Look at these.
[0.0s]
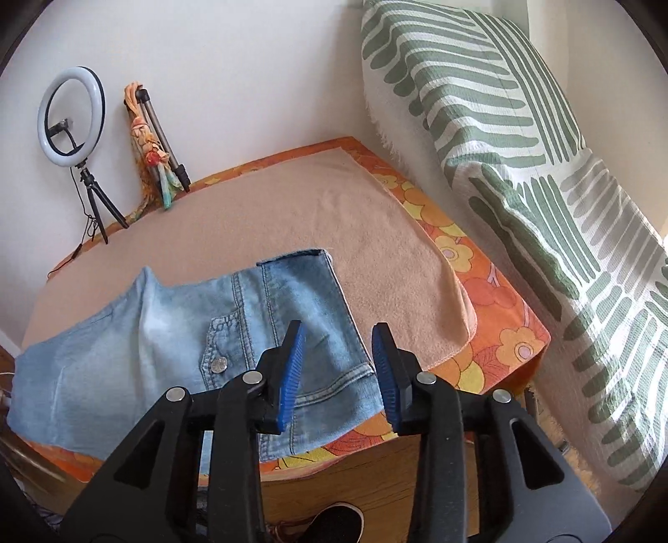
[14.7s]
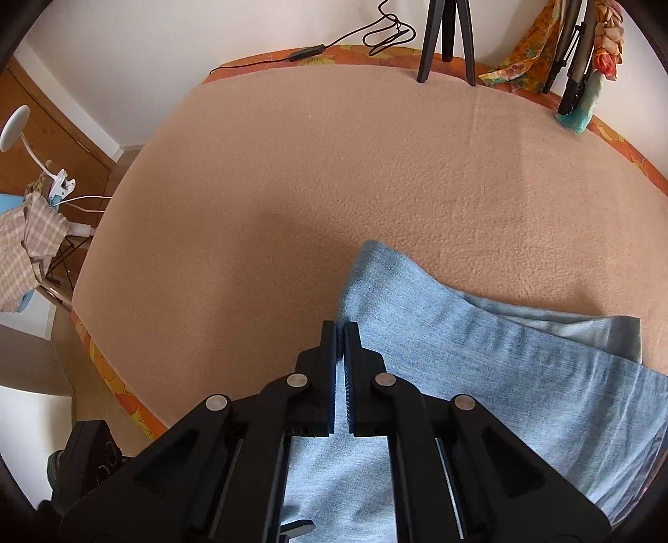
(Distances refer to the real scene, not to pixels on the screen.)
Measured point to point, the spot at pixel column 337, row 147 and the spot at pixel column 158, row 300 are 252 mm apart.
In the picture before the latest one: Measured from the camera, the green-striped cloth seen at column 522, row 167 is 390 mm away.
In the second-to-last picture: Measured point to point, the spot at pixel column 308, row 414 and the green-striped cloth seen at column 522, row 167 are 547 mm apart.
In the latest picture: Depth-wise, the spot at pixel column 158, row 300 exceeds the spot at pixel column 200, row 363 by 32 mm.
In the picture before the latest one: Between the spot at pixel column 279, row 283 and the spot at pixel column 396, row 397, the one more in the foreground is the spot at pixel column 396, row 397.
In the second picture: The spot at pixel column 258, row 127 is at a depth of 284 mm.
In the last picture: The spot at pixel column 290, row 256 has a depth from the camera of 213 mm.
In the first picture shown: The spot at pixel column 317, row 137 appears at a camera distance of 614 mm.
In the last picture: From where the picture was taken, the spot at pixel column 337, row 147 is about 245 mm away.
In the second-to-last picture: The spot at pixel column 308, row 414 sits 179 mm from the camera.
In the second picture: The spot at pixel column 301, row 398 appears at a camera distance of 72 mm.
